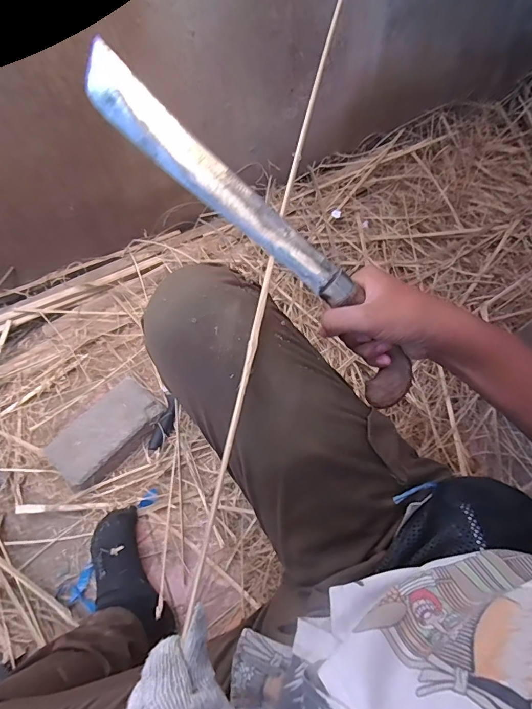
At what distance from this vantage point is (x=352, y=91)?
81.7 centimetres

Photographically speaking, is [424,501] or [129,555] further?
[129,555]

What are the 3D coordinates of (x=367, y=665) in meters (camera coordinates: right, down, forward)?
(0.061, 0.187, 0.242)

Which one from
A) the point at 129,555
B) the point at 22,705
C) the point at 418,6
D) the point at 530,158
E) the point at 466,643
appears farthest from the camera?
the point at 530,158

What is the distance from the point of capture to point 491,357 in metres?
0.35

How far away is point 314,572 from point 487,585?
0.482ft

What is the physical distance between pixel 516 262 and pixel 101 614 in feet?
3.24

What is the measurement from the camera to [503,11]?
2.603 feet

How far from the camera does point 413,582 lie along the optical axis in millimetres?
287

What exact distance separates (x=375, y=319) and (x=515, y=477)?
0.55 m

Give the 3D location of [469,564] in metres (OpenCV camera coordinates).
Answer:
(0.148, 0.153, 0.294)

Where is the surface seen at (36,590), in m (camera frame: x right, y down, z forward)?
(-0.373, 0.383, 0.654)

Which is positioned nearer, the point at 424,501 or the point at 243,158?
the point at 424,501

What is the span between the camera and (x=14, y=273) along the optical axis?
863mm

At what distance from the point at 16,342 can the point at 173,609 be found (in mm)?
622

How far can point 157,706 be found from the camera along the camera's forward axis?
239mm

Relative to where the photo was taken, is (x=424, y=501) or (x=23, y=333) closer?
(x=424, y=501)

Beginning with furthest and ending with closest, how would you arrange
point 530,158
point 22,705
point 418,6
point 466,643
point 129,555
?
point 530,158 → point 418,6 → point 129,555 → point 22,705 → point 466,643

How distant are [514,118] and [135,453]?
45.99 inches

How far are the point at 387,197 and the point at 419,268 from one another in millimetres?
203

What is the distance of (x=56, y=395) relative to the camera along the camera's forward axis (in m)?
0.82

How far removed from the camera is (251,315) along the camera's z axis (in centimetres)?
34.3

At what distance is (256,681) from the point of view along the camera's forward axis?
1.042 ft
